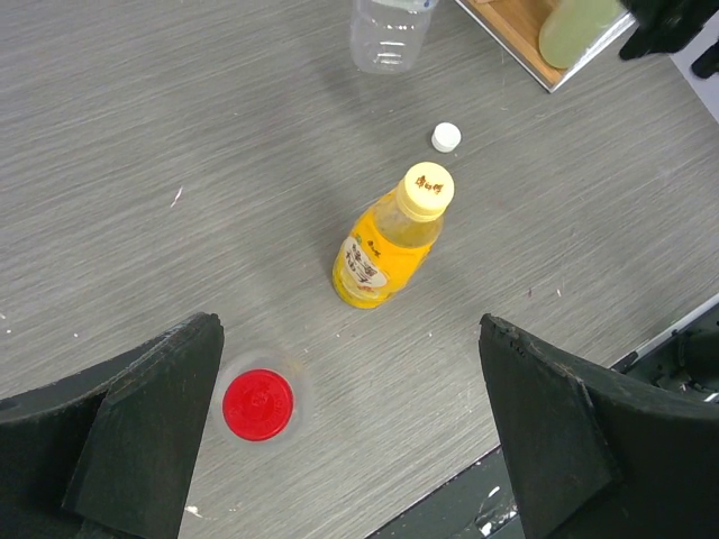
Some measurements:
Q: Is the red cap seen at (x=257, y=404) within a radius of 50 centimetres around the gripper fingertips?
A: Yes.
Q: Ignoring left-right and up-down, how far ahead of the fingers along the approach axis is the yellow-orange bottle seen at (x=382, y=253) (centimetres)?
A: I'd say 12 centimetres.
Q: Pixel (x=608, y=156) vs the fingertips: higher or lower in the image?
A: Pixel (x=608, y=156) is higher in the image.
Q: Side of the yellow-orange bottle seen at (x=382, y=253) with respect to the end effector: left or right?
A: It's right for the yellow-orange bottle seen at (x=382, y=253).
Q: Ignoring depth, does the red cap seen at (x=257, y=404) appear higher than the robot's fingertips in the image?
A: No.
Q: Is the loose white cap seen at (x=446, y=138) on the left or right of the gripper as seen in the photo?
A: That's right.
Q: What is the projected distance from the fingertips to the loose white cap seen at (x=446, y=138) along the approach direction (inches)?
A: 14 inches along the approach axis.
